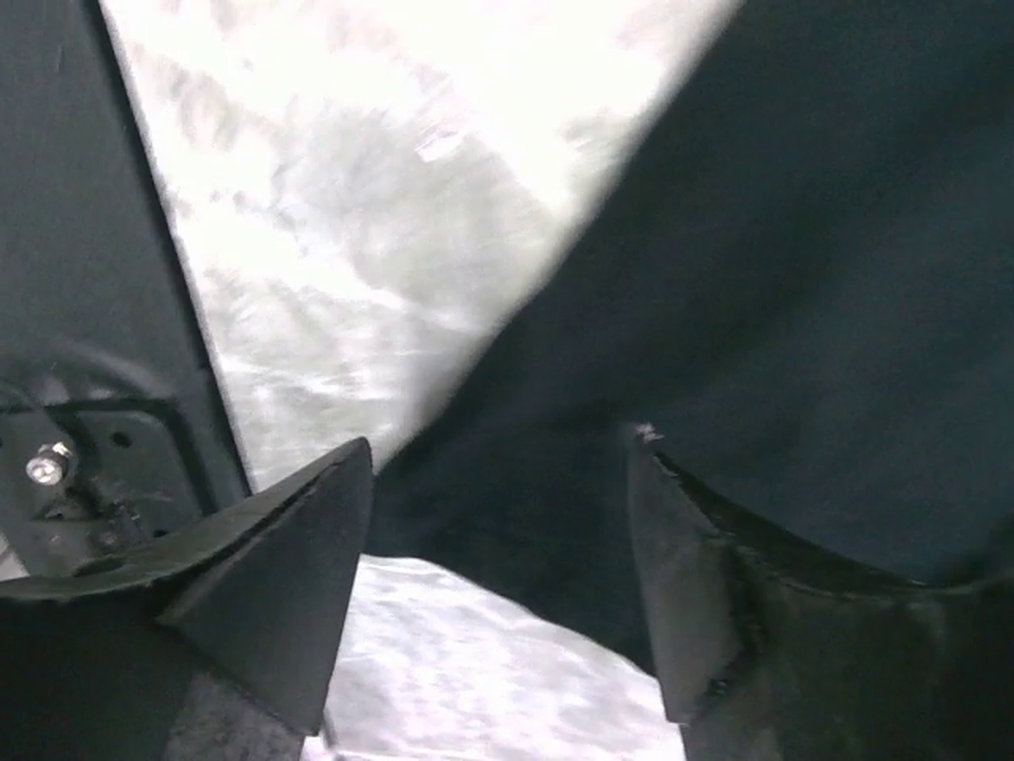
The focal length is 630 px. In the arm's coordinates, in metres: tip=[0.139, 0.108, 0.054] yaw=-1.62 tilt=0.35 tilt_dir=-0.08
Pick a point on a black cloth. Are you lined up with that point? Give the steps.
Black cloth: pixel (786, 286)
Where the gripper would land: (501, 366)
Error right in the image ≈ 0.080 m
Error up in the image ≈ 0.027 m
Image right, in the arm's axes = (cos(yaw), sin(yaw)) = (cos(-1.62), sin(-1.62)) = (-0.049, -0.999)
Image up, in the arm's axes = (-sin(yaw), cos(yaw)) = (0.999, -0.049)
Move = error right × image right + error up × image up = 0.080 × (-0.049, -0.999) + 0.027 × (0.999, -0.049) = (0.023, -0.081) m
Target = tip + move = (0.139, 0.108) + (0.023, -0.081) = (0.162, 0.027) m
Length of the move = √(0.023² + (-0.081)²) = 0.084 m
Lined up (within 0.02 m)? 0.084 ≥ 0.02, so no
